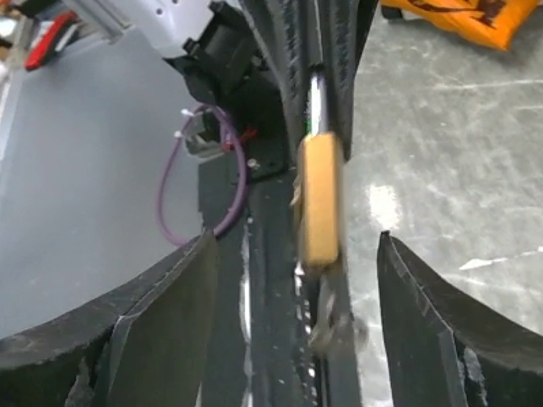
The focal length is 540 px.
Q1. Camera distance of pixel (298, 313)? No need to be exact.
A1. The depth at pixel (298, 313) is 50 cm.

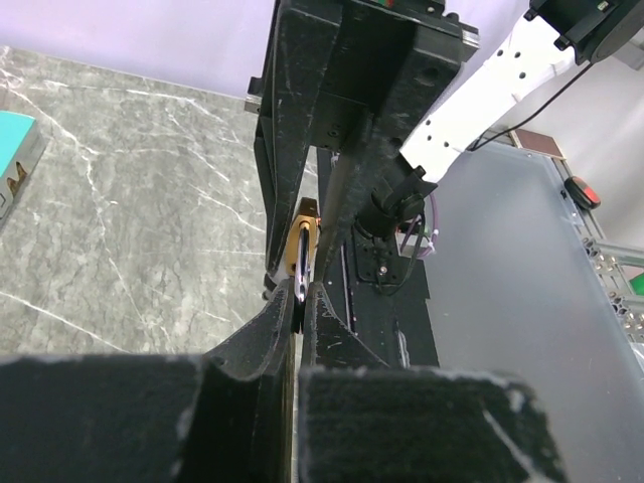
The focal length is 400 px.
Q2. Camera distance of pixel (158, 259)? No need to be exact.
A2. The depth at pixel (158, 259) is 48 cm.

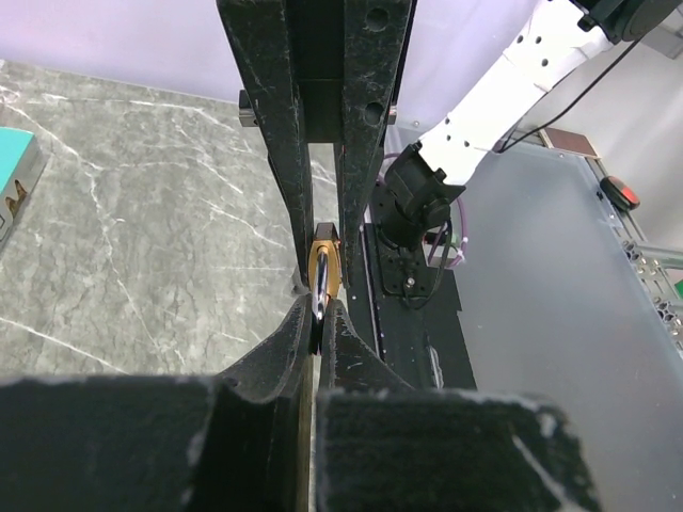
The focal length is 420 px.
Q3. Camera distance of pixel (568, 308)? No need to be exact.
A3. The depth at pixel (568, 308) is 63 cm.

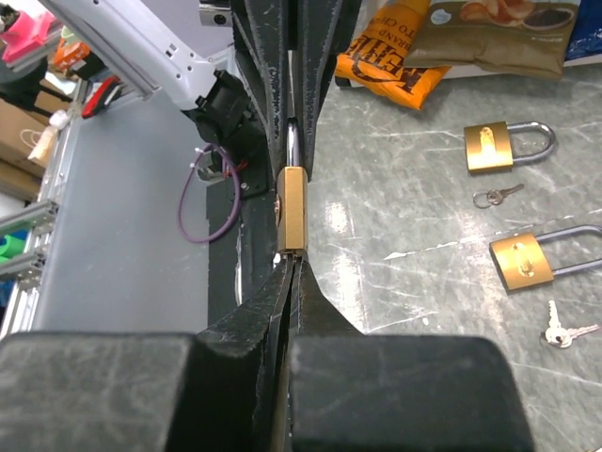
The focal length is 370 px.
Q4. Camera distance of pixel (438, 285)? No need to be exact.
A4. The depth at pixel (438, 285) is 43 cm.

